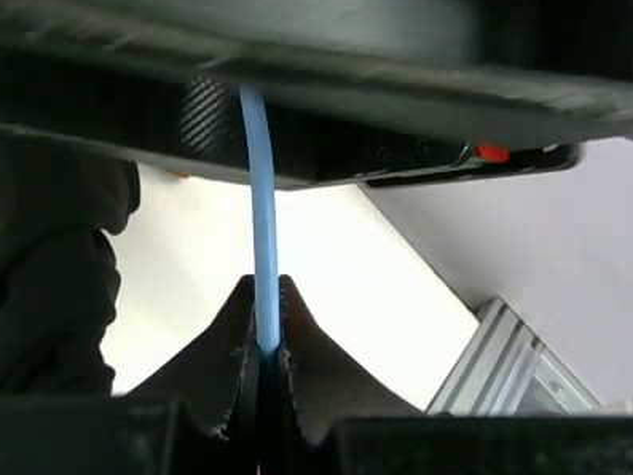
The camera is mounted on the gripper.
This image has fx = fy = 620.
- Any idea how far pixel (356, 163) is from pixel (209, 295)?
[A] 947 millimetres
[B] 496 millimetres
- B
- Tell me if pixel (356, 163) is nearer to the camera than 300 millimetres.
[A] Yes
[B] No
- A
- Tell me which of pixel (184, 61) and pixel (482, 303) is more distant from the lens.
[A] pixel (184, 61)
[B] pixel (482, 303)
- B
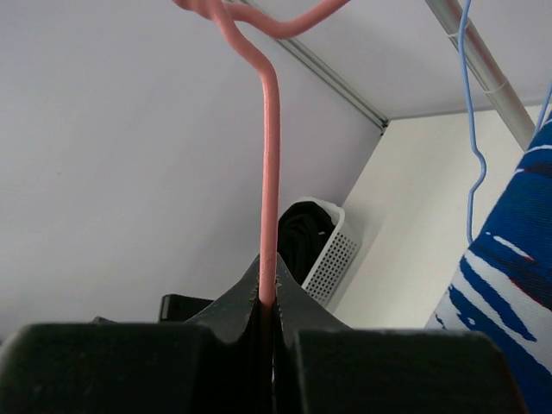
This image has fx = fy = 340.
- Any idea how far pixel (146, 50) is from pixel (58, 277)?
[A] 568 millimetres
[B] 918 millimetres
- A
- Tell me if pixel (476, 68) is nearer to the camera than 200 millimetres.
[A] No
[B] Yes
- A
- Tell me which of pixel (417, 172) and pixel (235, 197) is more distant from the lens.
[A] pixel (235, 197)
[B] pixel (417, 172)
- A
